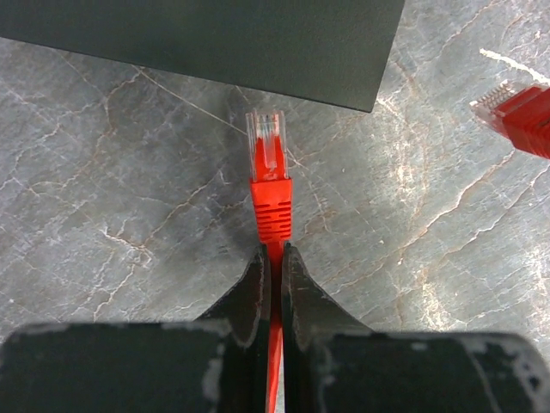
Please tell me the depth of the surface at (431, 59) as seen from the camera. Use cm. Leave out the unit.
12.7
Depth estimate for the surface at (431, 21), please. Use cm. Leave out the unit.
12.2
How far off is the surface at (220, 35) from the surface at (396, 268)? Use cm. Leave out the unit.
11.7
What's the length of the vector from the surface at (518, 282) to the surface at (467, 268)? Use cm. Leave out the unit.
3.1
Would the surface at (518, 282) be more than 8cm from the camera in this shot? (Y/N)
Y
